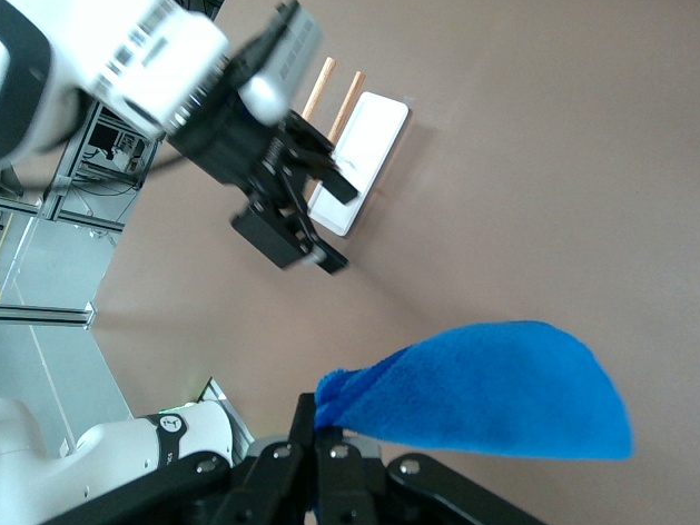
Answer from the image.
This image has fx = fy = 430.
1. Estimate the distance from the camera to the towel at pixel 494,390.
The towel at pixel 494,390 sits about 174 mm away.
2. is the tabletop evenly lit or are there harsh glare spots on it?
The tabletop is fairly evenly lit, with only soft shadows and no harsh glare.
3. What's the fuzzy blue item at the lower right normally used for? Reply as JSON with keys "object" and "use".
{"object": "blue cloth", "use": "wiping and drying surfaces"}
4. Tell which is farther away: the point at 550,266 or the point at 188,311.
That's the point at 188,311.
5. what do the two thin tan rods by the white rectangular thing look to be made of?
Wood, by the look of it
